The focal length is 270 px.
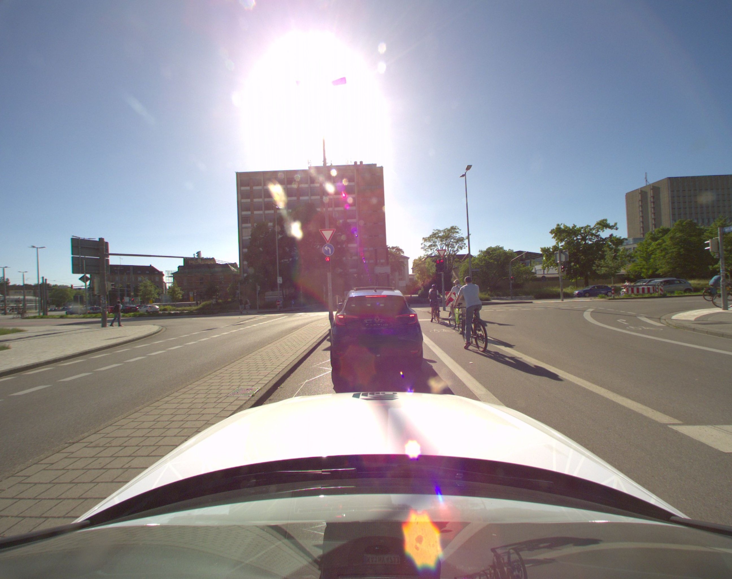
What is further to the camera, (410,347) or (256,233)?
(256,233)

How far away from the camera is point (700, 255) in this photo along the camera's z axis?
44.2 meters

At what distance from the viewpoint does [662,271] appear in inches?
1883

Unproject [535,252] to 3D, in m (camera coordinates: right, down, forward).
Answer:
(42.70, -9.07, 71.10)

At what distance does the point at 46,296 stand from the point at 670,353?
84.9 metres

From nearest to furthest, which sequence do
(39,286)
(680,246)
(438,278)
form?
(438,278)
(680,246)
(39,286)

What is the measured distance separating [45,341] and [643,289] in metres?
39.7

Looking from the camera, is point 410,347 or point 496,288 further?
point 496,288

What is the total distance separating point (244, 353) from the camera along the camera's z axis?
6868 mm

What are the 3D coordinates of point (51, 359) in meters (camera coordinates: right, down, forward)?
(-8.67, 1.92, 7.44)

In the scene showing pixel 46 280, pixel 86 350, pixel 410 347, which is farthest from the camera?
pixel 46 280

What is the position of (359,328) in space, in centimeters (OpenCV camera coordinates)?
(-22, 72, 501)

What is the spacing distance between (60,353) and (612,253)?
50.1 metres

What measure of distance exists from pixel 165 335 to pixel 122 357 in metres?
5.37

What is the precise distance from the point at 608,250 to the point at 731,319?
3965 cm

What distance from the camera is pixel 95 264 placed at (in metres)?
19.2

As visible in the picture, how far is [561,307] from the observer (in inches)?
640

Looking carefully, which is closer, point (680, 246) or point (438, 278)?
point (438, 278)

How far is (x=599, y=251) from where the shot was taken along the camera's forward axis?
4287 cm

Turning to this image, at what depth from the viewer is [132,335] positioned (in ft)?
40.7

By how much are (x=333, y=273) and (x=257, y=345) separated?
45.2 m

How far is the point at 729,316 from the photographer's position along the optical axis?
10.1m

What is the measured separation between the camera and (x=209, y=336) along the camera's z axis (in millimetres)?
10950
